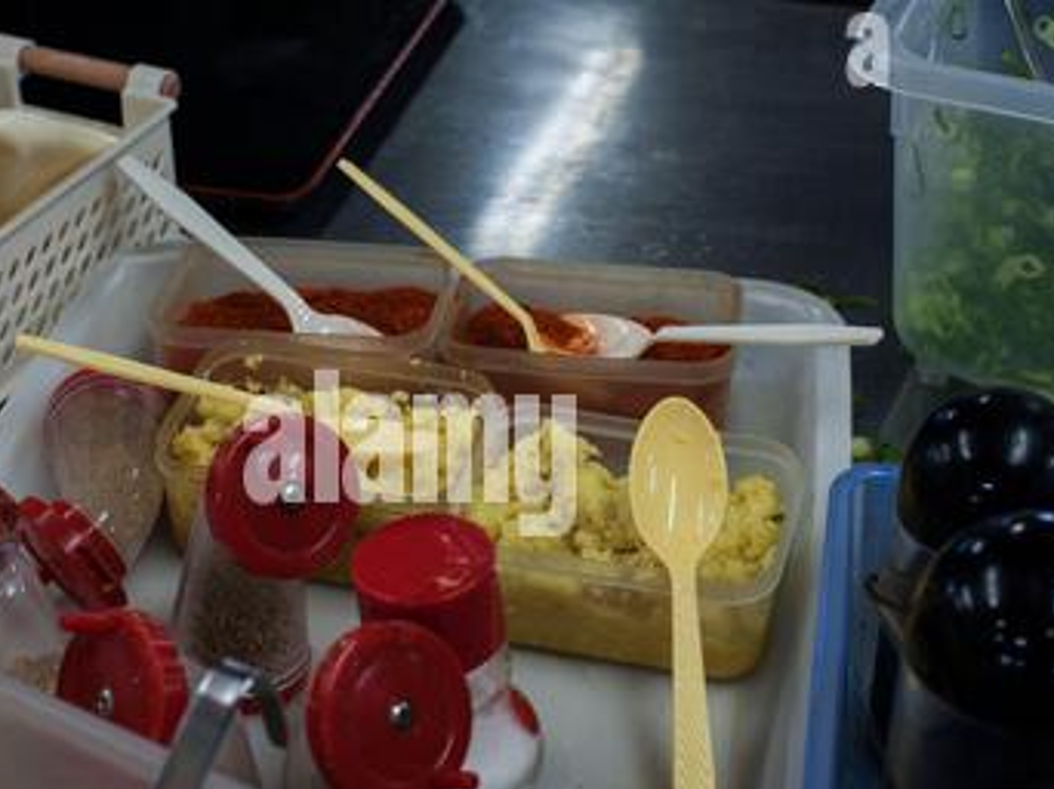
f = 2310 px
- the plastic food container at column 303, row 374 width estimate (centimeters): 9.9
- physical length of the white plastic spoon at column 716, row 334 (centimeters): 12.8
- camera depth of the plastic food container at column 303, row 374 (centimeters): 92.3
